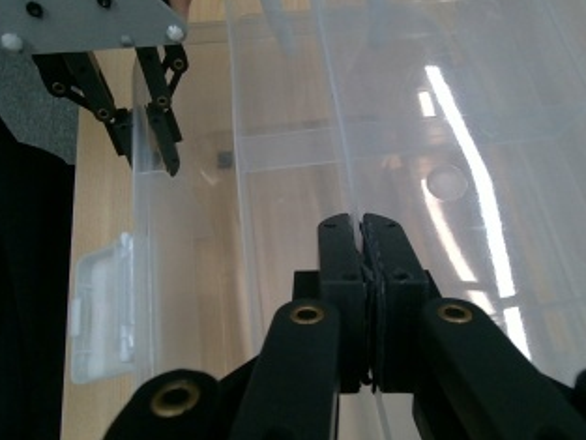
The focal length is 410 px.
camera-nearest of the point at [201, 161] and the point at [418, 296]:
point at [418, 296]
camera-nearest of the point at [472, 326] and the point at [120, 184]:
point at [472, 326]
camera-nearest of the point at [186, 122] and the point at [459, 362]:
point at [459, 362]
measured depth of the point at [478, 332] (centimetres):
6.4
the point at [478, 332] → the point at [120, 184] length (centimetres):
31.3
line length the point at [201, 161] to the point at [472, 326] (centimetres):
29.4
